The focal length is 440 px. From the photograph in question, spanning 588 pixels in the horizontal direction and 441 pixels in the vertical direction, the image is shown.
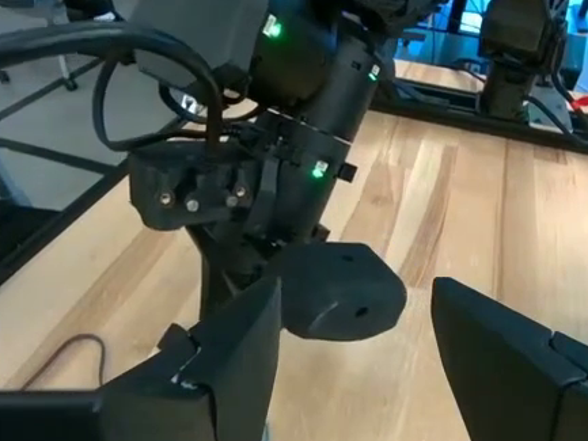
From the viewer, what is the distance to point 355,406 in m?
0.281

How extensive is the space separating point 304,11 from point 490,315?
0.151 m

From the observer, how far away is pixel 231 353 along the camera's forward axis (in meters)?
0.068

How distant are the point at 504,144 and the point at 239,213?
1.365 feet

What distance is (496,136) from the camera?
1.756 feet

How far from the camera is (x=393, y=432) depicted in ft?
0.880

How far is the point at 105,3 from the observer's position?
2.110 feet

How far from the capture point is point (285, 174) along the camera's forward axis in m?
0.234

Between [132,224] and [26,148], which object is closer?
[132,224]

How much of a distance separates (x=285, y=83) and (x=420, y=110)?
1.323 ft

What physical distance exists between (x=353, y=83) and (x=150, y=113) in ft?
7.282

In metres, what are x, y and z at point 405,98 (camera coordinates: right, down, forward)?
(0.144, -0.157, 0.562)

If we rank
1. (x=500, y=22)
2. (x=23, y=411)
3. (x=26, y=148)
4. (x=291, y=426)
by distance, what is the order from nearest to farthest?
(x=23, y=411) < (x=291, y=426) < (x=500, y=22) < (x=26, y=148)

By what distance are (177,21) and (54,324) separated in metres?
0.250

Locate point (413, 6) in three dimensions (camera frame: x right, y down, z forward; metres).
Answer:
(0.056, -0.100, 0.203)

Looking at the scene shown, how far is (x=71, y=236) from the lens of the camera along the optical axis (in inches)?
15.61

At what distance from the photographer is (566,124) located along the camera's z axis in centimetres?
50.2

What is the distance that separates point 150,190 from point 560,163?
475 mm

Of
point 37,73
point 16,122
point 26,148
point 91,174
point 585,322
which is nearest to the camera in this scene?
point 585,322

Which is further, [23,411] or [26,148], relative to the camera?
[26,148]

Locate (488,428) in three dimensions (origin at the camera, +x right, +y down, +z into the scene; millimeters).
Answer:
(36, 38, 78)

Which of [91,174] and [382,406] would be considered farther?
[91,174]

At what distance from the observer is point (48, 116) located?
2.249 metres
